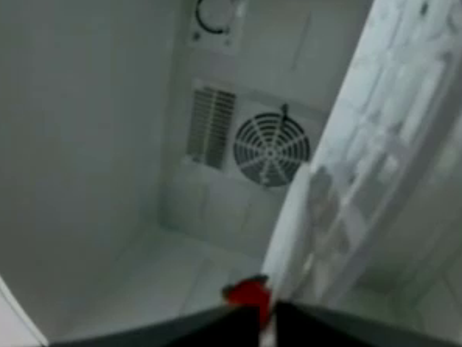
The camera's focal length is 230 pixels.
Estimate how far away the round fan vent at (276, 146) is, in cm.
24.8
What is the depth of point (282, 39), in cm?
19.6
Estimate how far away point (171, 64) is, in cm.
21.7
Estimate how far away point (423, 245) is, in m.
0.276
